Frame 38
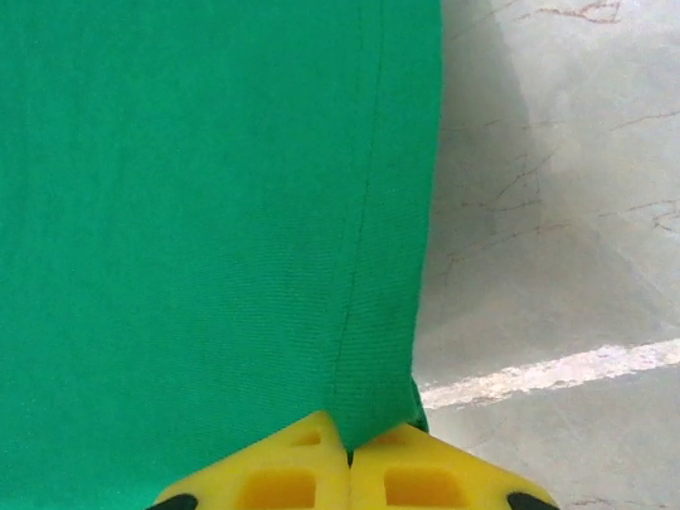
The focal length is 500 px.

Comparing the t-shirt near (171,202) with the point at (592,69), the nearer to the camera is the point at (592,69).
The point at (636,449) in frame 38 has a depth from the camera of one hundred thirty-three millimetres.
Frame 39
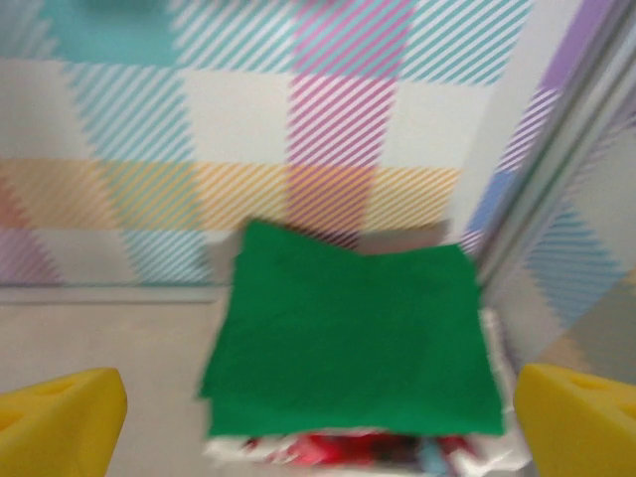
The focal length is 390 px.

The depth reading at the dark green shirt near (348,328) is three hundred fifty millimetres.
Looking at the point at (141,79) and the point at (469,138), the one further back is the point at (469,138).
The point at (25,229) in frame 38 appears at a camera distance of one hundred ninety-seven millimetres.
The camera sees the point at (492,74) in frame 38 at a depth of one hundred twenty-three millimetres.
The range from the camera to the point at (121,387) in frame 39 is ninety-three millimetres.
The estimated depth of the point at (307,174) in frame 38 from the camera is one hundred forty millimetres.
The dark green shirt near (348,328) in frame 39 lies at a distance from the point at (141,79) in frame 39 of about two hundred sixty-nine millimetres.
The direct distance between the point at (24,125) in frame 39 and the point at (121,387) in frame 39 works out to three hundred twenty-eight millimetres.
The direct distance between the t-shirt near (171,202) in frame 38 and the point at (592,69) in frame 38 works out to one hundred thirty millimetres.
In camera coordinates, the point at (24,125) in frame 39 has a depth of three hundred twenty-three millimetres.
